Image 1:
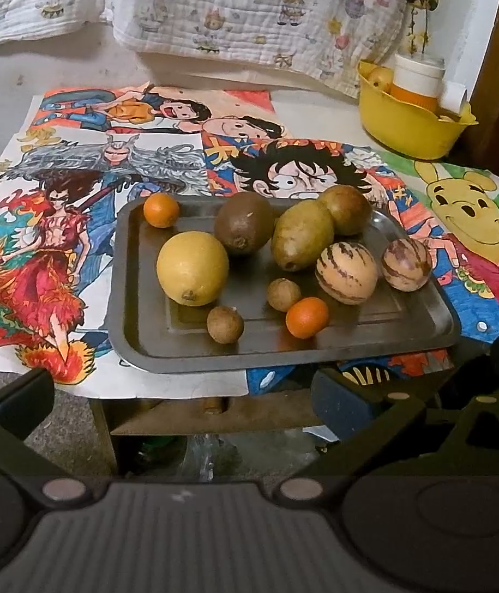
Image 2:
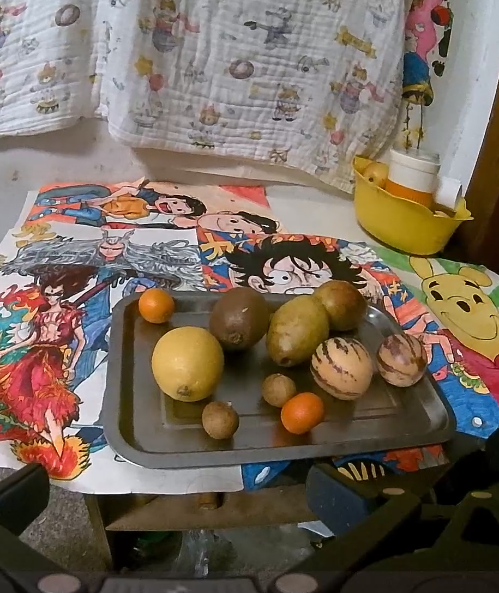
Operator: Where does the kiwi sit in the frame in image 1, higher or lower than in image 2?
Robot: higher
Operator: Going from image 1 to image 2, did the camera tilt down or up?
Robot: up
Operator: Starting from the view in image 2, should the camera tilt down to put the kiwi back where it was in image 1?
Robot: yes
